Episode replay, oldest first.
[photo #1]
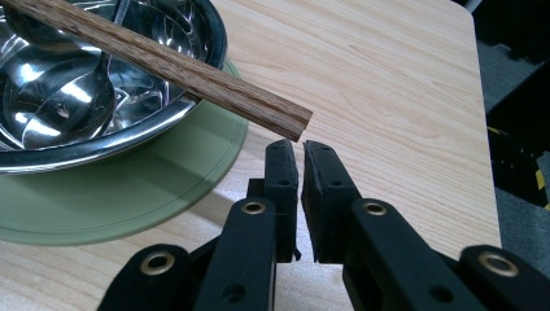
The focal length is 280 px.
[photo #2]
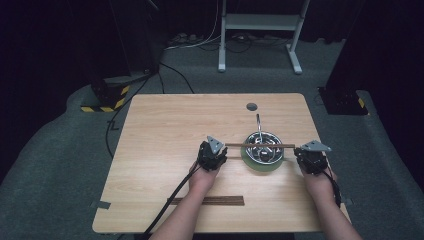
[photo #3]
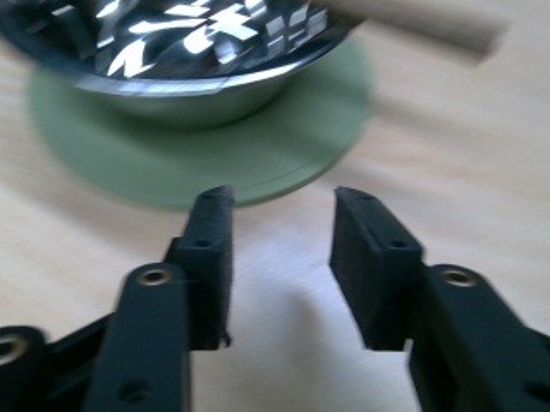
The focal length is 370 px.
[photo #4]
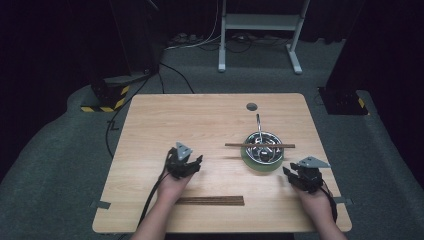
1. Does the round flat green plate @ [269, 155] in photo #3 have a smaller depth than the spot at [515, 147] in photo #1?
Yes
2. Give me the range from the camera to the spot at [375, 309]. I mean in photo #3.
About 7.4 cm
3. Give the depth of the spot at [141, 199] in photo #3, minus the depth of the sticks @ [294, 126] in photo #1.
4.7 cm
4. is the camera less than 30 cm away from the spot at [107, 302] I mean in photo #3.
Yes
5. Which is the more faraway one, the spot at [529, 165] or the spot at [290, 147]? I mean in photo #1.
The spot at [529, 165]
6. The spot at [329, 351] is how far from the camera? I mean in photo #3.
About 11.8 cm
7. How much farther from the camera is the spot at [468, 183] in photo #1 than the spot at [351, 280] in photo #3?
9.8 cm
